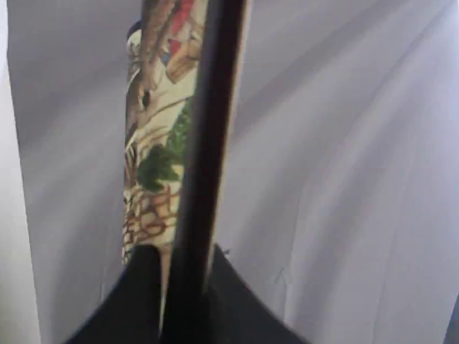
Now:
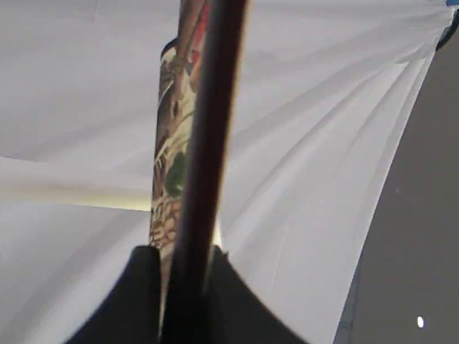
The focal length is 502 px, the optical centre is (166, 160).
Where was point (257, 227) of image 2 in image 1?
[391, 114]
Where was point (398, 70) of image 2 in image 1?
out of view
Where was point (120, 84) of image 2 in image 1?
out of view
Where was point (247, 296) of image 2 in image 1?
on the gripper
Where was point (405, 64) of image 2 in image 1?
out of view
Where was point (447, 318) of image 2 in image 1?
out of view
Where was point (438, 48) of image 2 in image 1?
out of view
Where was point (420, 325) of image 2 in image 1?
out of view
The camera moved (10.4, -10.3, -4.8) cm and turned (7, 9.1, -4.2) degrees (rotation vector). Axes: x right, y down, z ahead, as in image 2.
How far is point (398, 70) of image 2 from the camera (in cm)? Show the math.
Match in image 1: out of view, so can't triangulate
Depth by eye ≈ 131.9 cm
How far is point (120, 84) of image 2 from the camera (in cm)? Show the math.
Match in image 1: out of view, so can't triangulate
Depth by eye ≈ 121.9 cm
